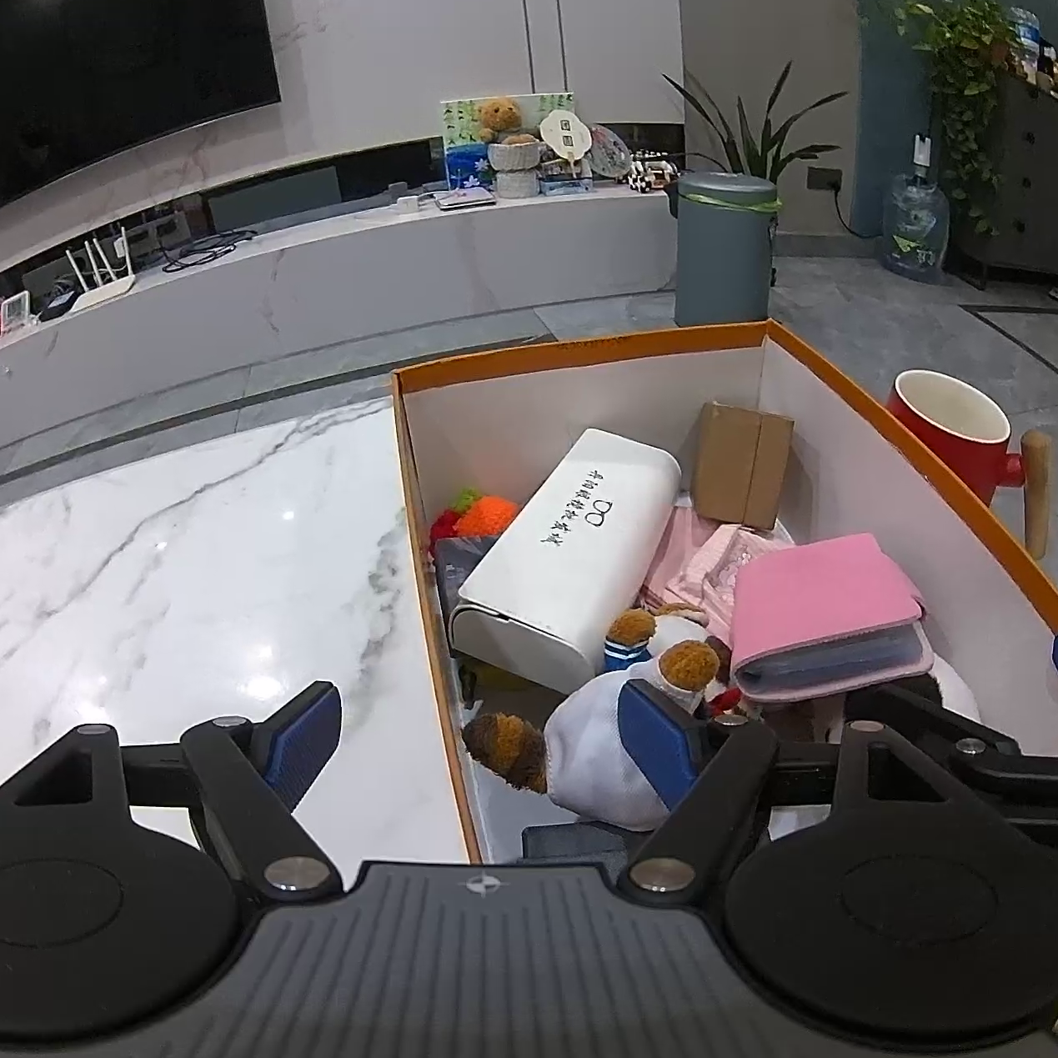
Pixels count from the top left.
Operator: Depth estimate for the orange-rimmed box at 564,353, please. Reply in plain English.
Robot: 0.298 m from the camera.
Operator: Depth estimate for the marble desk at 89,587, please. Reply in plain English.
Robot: 0.369 m from the camera.
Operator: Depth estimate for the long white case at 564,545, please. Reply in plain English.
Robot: 0.250 m from the camera.
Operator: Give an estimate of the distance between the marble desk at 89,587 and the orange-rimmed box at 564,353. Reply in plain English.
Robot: About 0.343 m apart.
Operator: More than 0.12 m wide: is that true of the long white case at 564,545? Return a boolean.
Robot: False
